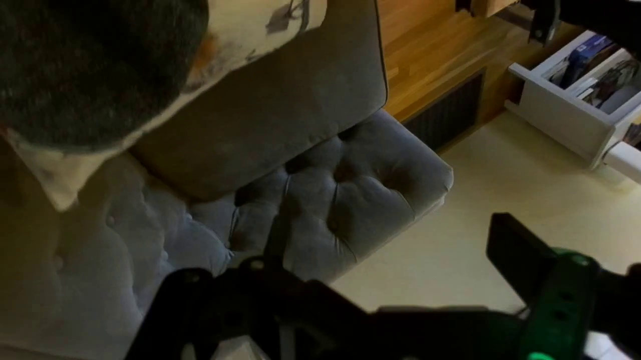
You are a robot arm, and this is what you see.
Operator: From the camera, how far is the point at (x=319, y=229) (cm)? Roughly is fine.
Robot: 84 centimeters
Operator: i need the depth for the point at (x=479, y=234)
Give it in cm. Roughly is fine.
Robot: 190 centimeters
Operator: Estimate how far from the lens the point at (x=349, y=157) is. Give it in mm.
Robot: 923 millimeters
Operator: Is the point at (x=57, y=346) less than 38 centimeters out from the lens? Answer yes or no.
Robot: no
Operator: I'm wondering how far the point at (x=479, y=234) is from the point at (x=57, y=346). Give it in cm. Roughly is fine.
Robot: 183 centimeters
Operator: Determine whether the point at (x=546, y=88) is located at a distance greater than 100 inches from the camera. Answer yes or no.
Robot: no
